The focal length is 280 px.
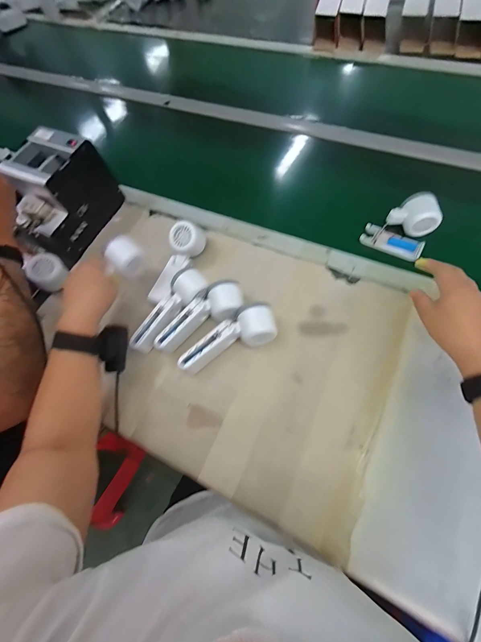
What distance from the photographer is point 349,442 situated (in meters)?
0.40

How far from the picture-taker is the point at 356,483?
373 millimetres

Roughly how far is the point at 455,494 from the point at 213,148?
136.6 centimetres

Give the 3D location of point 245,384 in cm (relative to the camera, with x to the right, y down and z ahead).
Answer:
(0.8, 9.9, 44.0)

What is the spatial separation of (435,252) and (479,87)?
16.80 inches

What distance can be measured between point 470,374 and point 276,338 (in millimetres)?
249

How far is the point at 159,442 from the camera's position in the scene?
1.376ft

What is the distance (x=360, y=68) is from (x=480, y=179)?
1.622 feet

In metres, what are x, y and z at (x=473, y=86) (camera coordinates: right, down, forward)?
(0.607, -0.609, 0.734)

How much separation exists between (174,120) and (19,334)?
102.1 cm

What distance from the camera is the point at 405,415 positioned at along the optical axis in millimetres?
395

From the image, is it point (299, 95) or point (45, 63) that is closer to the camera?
point (299, 95)

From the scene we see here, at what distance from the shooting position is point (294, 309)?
0.49 meters

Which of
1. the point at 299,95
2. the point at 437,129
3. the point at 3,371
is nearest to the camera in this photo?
the point at 3,371

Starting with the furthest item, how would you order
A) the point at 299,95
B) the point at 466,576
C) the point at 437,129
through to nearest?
the point at 299,95 → the point at 437,129 → the point at 466,576

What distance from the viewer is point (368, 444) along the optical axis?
0.39 meters

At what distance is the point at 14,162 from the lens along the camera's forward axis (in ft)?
1.64

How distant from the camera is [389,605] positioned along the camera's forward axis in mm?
313

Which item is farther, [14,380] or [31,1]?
[31,1]

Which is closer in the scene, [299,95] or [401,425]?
[401,425]

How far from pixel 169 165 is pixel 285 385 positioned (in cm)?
113.3

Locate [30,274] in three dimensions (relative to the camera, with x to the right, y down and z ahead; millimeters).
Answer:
(-380, -83, 510)

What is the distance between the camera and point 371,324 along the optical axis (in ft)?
1.49
